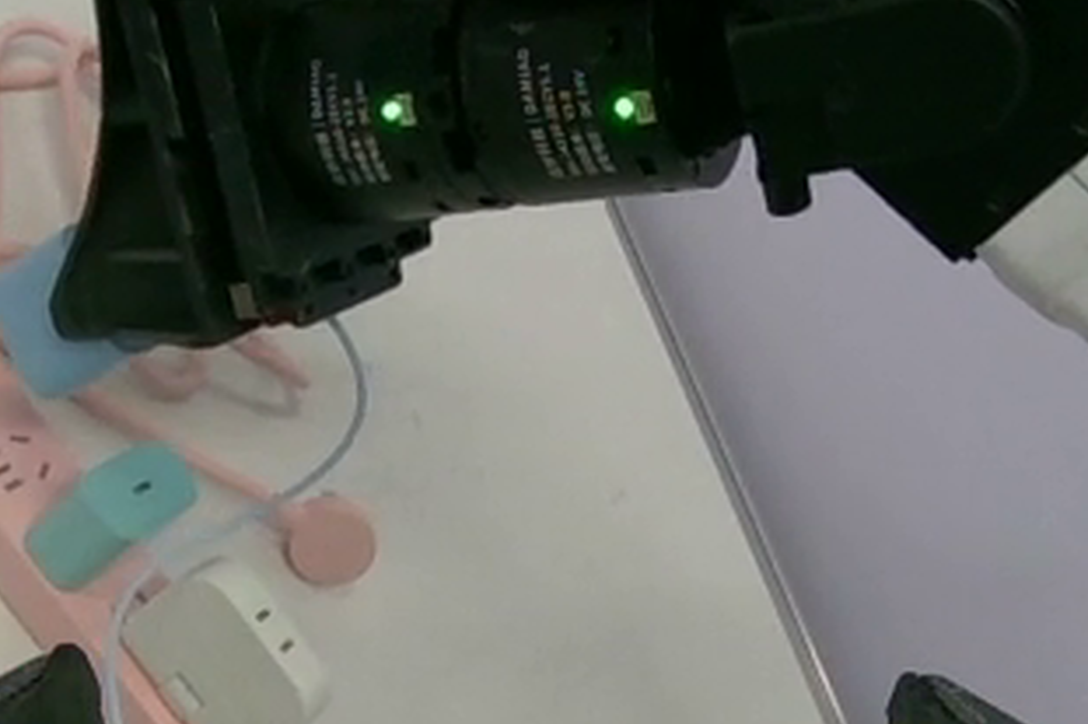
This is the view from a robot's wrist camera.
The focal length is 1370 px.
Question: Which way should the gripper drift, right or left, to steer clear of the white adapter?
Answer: right

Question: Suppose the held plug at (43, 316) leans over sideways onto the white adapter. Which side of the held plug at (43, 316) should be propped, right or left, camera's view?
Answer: right

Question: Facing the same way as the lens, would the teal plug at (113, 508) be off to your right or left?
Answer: left

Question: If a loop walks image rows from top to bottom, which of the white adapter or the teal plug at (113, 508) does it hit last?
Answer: the white adapter

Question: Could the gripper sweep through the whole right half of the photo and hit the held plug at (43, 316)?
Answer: no

